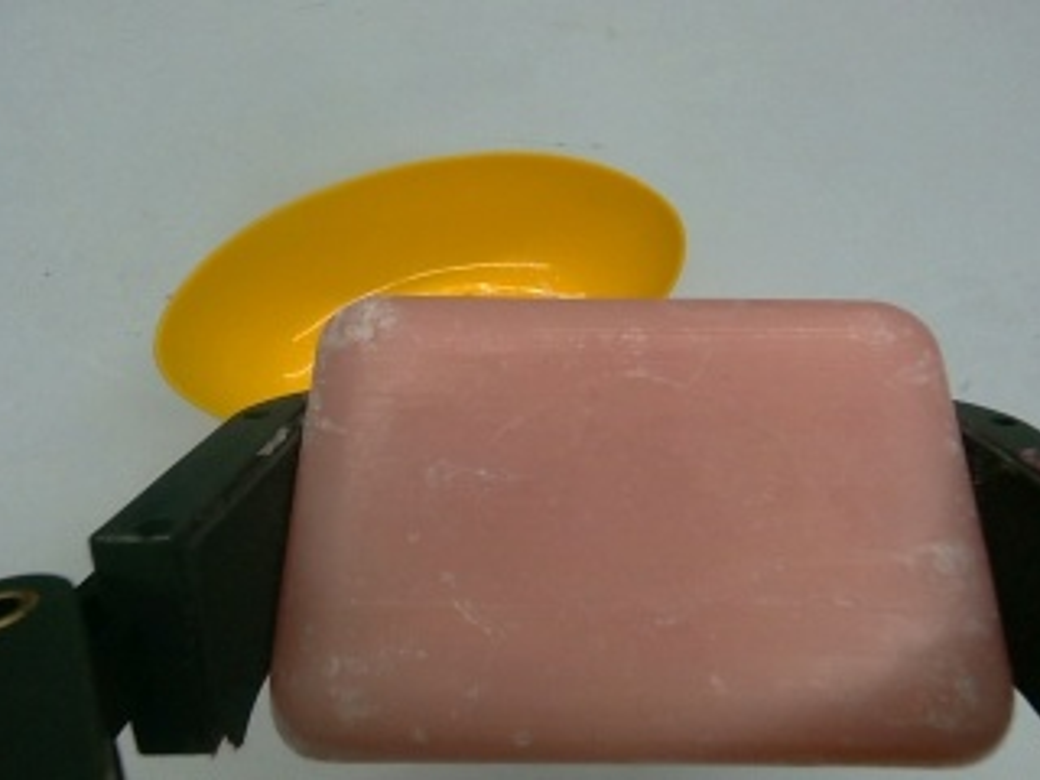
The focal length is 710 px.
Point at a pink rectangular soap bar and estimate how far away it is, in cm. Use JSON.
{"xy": [638, 560], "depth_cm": 7.2}
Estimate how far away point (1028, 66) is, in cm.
30.5
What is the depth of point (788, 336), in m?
0.081
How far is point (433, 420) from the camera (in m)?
0.077
